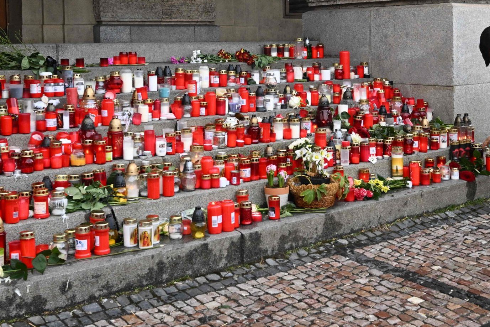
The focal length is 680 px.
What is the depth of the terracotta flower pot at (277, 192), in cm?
467.2
